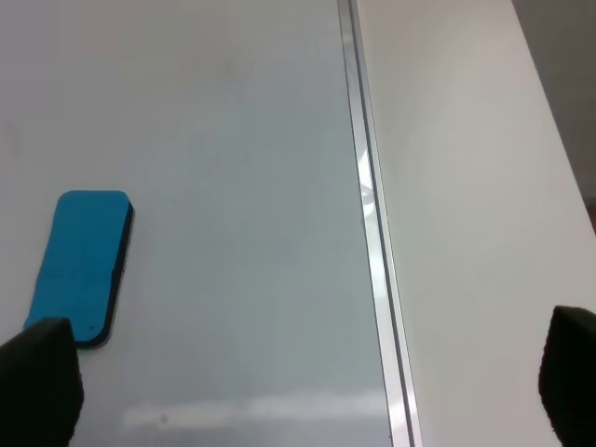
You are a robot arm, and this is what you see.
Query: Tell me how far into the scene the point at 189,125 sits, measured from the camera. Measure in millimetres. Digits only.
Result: 453
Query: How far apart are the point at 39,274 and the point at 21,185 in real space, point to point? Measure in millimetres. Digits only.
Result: 92
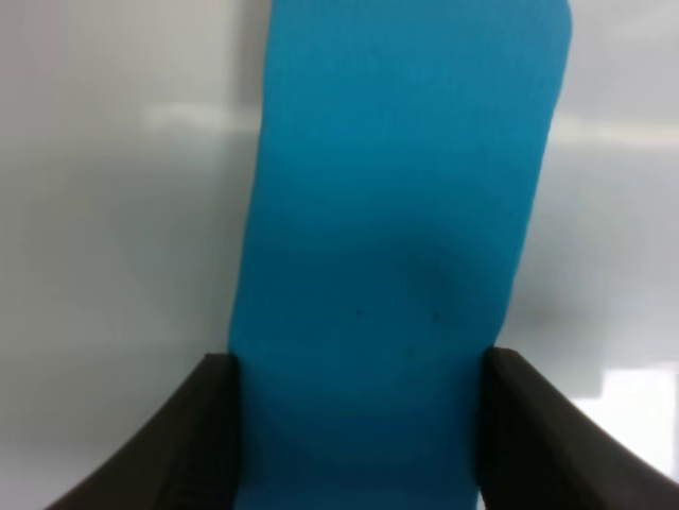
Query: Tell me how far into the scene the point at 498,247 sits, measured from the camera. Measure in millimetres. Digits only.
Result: 116
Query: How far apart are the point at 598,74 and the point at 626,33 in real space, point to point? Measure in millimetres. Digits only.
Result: 9
